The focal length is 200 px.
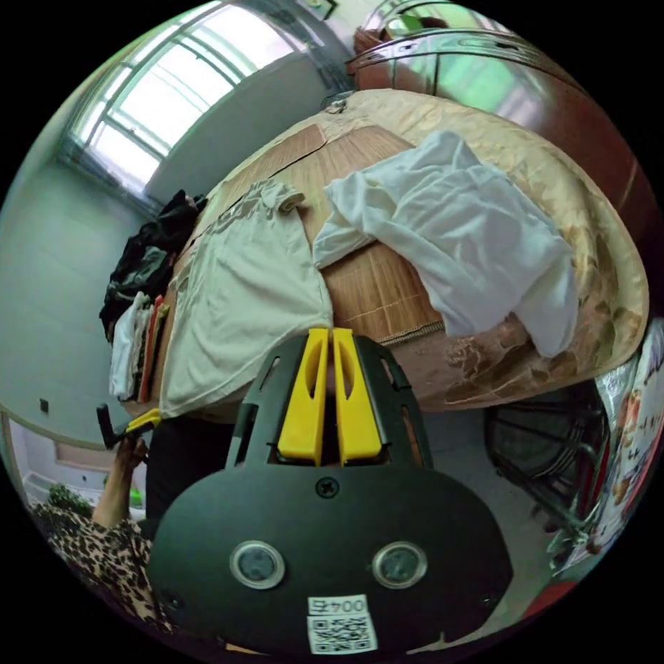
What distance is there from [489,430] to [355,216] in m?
0.70

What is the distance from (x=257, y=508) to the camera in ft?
0.12

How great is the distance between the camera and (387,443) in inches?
2.34

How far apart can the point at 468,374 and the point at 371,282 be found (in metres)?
0.16

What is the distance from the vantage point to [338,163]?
0.41 meters

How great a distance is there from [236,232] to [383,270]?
507 millimetres

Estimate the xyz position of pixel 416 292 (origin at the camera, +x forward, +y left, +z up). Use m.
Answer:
(0.199, -0.091, 0.043)

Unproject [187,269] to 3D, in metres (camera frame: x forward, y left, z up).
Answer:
(0.587, 0.525, 0.230)

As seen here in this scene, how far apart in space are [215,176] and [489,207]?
250.1cm

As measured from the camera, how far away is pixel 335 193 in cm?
23.4

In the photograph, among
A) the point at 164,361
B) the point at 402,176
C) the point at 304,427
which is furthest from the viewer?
the point at 164,361

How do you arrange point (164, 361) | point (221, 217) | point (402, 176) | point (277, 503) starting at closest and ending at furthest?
point (277, 503) → point (402, 176) → point (164, 361) → point (221, 217)

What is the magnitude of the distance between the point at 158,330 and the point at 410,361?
0.87 metres

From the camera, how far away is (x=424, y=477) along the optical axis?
0.04 m

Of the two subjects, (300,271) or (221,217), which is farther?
(221,217)

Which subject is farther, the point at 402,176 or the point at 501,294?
the point at 402,176

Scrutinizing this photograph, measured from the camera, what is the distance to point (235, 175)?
97.8cm

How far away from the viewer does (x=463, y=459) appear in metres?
0.53

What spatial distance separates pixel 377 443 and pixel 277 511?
3.8cm

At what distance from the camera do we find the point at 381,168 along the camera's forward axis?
0.647ft

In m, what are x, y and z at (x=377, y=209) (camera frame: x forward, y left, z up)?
(0.158, -0.041, 0.111)

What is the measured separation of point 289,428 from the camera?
0.211ft

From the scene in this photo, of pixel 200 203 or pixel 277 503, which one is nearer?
pixel 277 503
